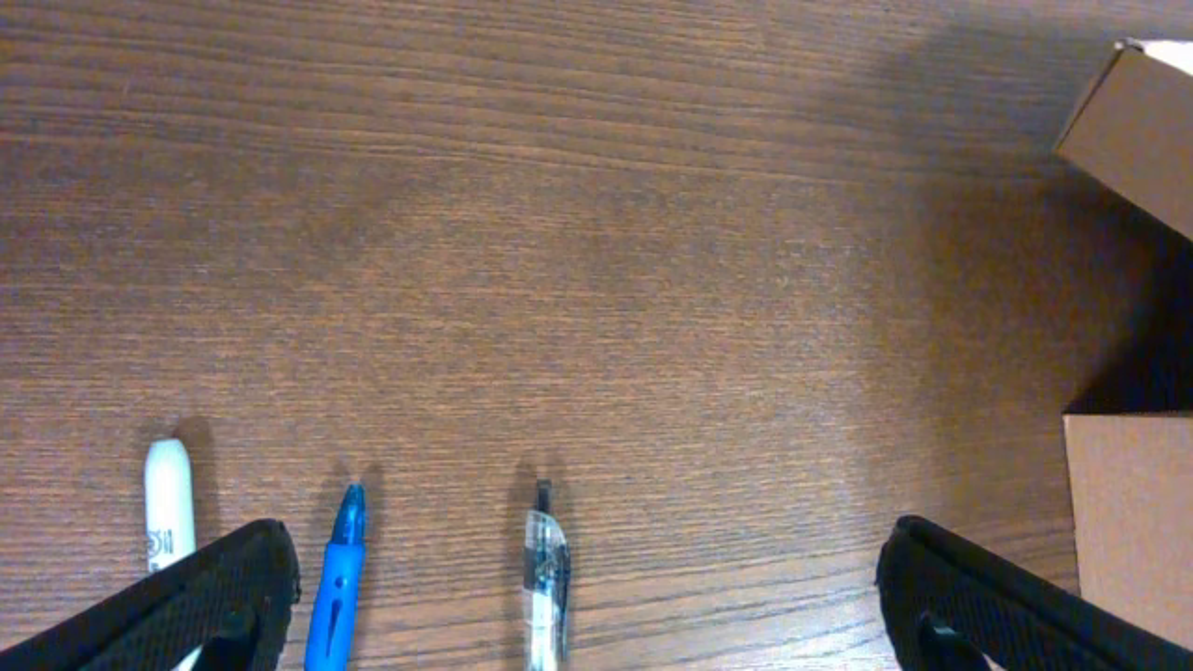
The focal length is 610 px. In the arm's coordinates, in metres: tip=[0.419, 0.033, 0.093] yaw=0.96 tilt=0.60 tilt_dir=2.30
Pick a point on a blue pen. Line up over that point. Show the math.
Blue pen: at (332, 617)
Where the gripper would land: (544, 479)
Offset right in the image ≈ -0.060 m
Offset up in the image ≈ -0.037 m
Image right, in the arm's axes = (cos(yaw), sin(yaw)) = (cos(0.96), sin(0.96)) = (0.574, 0.819)
Image up, in the arm's axes = (-sin(yaw), cos(yaw)) = (-0.819, 0.574)
Move = offset right * image right + offset up * image up = -0.060 * (0.574, 0.819) + (-0.037) * (-0.819, 0.574) = (-0.004, -0.070) m
Goal = tip + move = (0.419, 0.033) + (-0.004, -0.070) = (0.415, -0.037) m
Length of the move = sqrt((-0.004)^2 + (-0.070)^2) = 0.070 m
Lined up before the move (within 0.02 m)? 0.070 >= 0.02, so no
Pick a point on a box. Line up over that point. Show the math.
Box: at (1124, 140)
Where the gripper would land: (544, 479)
Offset right in the image ≈ 0.197 m
Offset up in the image ≈ 0.118 m
Image right, in the arm's axes = (cos(yaw), sin(yaw)) = (cos(0.96), sin(0.96)) = (0.574, 0.819)
Image up, in the arm's axes = (-sin(yaw), cos(yaw)) = (-0.819, 0.574)
Move = offset right * image right + offset up * image up = 0.197 * (0.574, 0.819) + 0.118 * (-0.819, 0.574) = (0.016, 0.229) m
Goal = tip + move = (0.419, 0.033) + (0.016, 0.229) = (0.435, 0.262) m
Length of the move = sqrt(0.016^2 + 0.229^2) = 0.230 m
Lined up before the move (within 0.02 m)? 0.230 >= 0.02, so no
